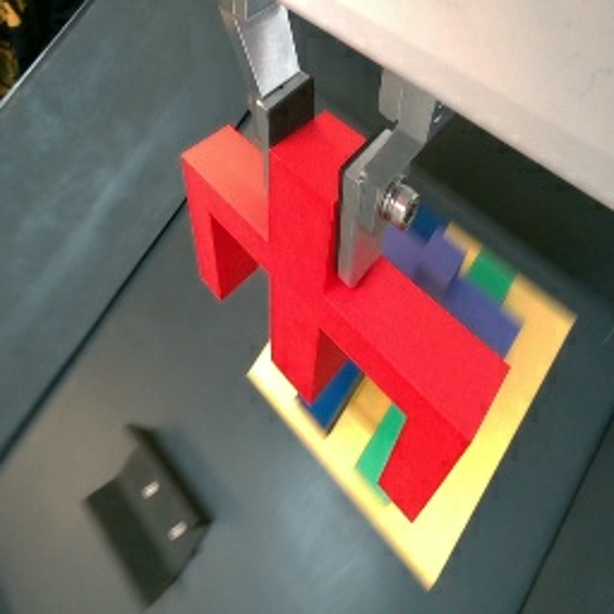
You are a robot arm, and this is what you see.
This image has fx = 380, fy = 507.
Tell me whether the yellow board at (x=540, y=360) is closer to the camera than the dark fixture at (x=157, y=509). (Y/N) Y
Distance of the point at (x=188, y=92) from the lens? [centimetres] It's roughly 52.9 centimetres from the lens.
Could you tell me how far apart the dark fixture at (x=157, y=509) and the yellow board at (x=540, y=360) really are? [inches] That's roughly 16.8 inches.
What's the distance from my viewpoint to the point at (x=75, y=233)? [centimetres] It's 49.4 centimetres away.
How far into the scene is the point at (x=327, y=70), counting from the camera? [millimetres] 523 millimetres or so.
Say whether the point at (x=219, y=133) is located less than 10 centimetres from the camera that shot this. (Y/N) N
